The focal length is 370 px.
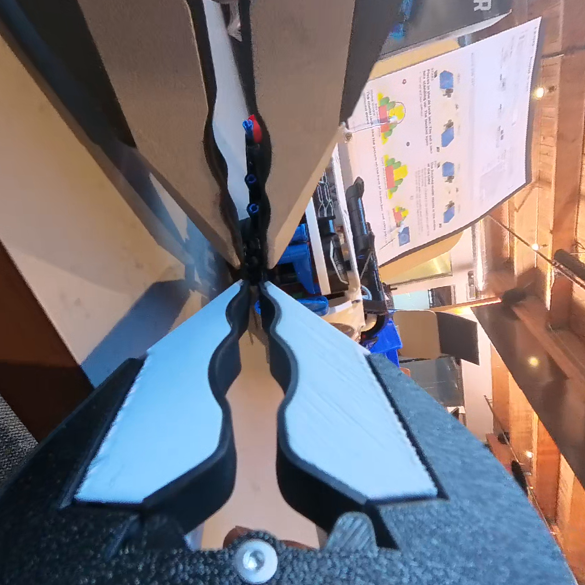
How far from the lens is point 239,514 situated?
15.9 centimetres

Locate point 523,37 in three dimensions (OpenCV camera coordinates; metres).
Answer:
(0.376, -0.420, 0.702)

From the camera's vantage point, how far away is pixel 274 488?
209mm

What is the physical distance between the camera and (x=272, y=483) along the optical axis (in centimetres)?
20.8

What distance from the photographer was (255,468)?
0.621 ft

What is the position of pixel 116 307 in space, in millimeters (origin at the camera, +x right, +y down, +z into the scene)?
(-54, 5, 107)

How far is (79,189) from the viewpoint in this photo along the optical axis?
0.103 meters

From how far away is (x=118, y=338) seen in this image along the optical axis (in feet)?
0.344

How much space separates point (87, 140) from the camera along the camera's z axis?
11.1 centimetres

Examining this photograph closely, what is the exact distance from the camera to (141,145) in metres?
0.107

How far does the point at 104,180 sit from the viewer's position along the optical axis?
115 mm

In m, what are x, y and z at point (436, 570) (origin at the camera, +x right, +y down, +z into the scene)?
(0.019, 0.039, 0.050)
